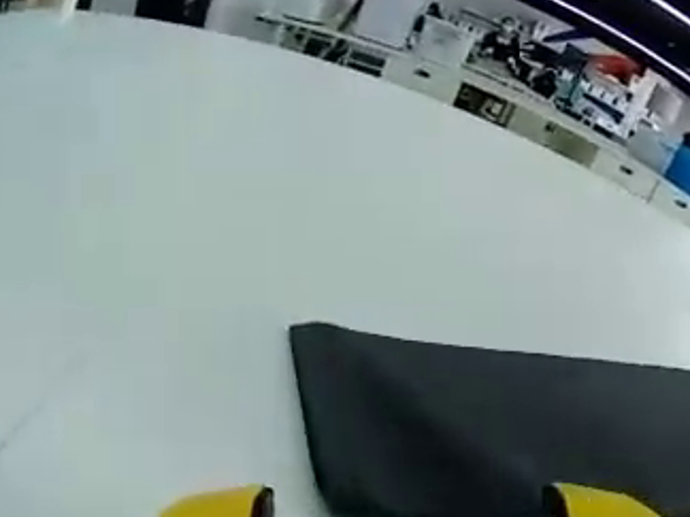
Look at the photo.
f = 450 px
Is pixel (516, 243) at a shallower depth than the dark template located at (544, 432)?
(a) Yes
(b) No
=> b
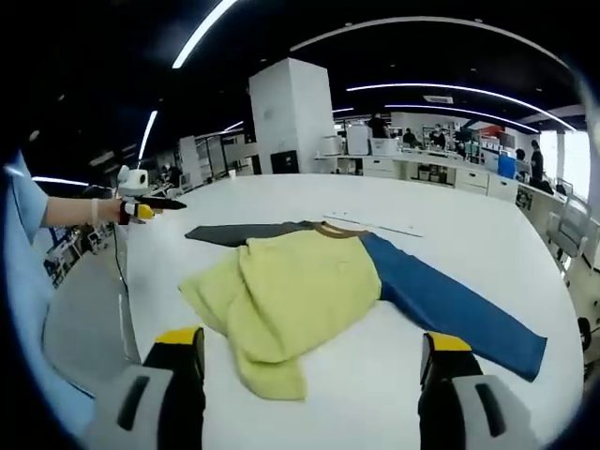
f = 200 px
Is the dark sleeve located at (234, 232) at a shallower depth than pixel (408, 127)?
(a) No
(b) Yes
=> b
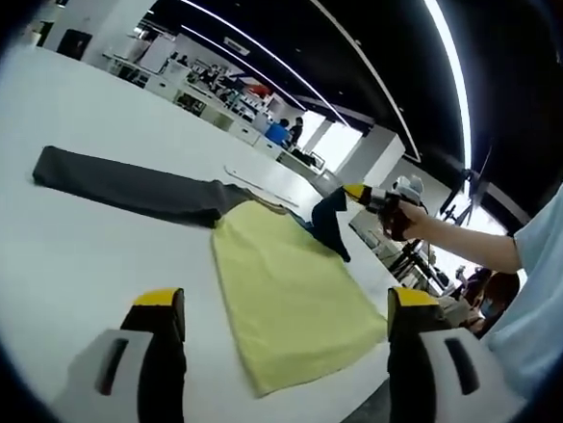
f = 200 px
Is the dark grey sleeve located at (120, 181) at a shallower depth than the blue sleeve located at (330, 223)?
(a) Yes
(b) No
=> a
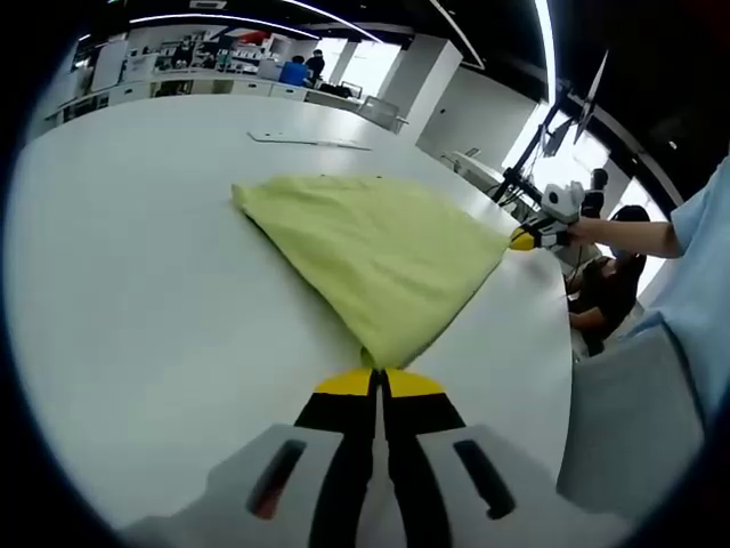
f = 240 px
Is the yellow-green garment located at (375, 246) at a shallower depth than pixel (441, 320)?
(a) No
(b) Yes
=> a
